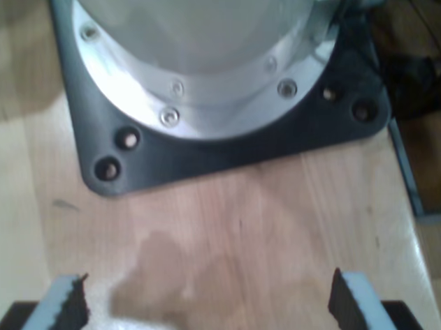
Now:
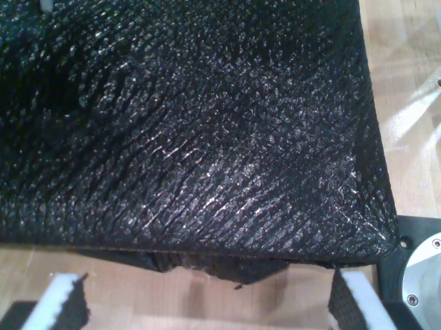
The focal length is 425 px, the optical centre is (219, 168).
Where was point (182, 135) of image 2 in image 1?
out of view
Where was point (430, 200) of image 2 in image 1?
out of view
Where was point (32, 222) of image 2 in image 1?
out of view
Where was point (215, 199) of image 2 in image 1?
out of view
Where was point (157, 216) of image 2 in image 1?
out of view
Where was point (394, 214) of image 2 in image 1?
out of view
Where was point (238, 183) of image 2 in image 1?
out of view
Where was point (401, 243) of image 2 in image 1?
out of view
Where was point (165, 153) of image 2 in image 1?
out of view
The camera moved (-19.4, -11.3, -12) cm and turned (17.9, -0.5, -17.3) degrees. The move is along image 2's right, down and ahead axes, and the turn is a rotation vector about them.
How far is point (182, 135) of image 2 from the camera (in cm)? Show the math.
In image 1: out of view, so can't triangulate
Depth by eye ≈ 29.0 cm
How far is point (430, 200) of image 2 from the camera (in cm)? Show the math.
In image 1: out of view, so can't triangulate
Depth by eye ≈ 38.3 cm
